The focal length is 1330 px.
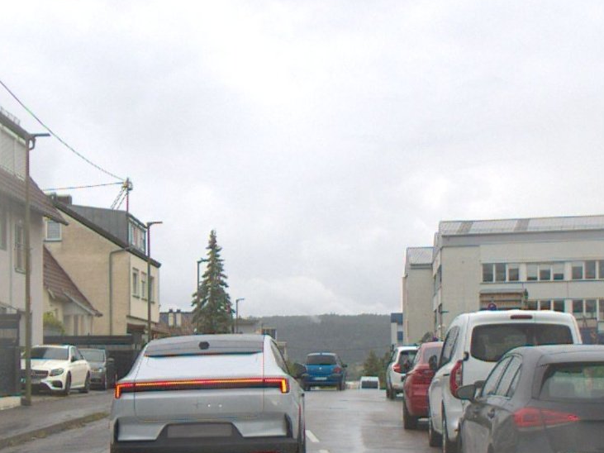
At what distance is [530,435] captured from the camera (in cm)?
974

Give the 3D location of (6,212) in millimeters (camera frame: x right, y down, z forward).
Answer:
(-9863, -467, 44088)

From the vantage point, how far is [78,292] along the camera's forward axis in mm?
67957

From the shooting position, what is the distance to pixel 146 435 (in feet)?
41.1

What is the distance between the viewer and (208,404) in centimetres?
1251

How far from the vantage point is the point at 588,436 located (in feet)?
31.7

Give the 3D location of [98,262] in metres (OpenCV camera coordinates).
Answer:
(-10.51, 1.77, 68.38)

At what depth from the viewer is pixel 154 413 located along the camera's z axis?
41.0ft

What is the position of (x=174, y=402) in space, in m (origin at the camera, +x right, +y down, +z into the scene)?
(-1.20, 1.58, 12.49)

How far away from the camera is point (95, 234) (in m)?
68.5

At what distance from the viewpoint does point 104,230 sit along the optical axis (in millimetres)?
68518

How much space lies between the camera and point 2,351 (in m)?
29.8
